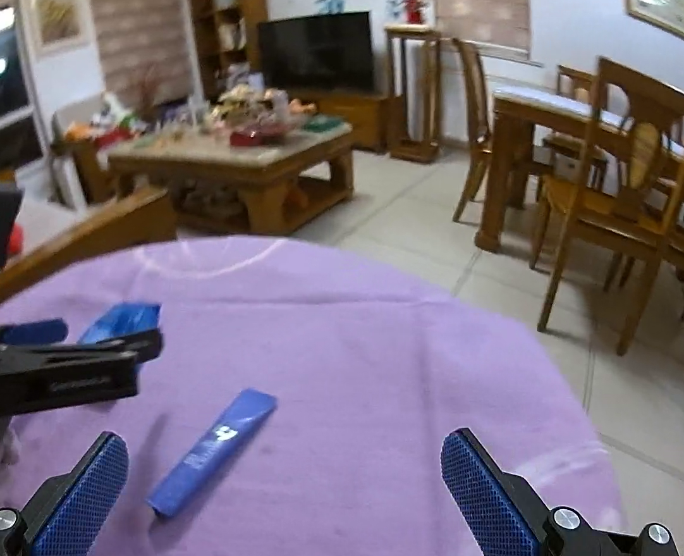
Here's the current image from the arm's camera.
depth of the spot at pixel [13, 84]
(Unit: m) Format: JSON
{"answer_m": 2.30}
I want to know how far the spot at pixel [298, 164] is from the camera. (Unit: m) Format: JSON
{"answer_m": 1.85}
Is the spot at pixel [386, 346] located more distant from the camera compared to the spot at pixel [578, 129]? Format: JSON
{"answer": false}
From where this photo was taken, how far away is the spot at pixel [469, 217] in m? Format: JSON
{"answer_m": 2.22}
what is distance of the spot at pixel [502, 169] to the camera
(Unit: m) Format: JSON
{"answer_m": 1.69}
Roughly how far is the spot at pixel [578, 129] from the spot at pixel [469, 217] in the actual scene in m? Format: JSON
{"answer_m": 0.93}
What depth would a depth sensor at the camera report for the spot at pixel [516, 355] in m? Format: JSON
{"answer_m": 0.26}
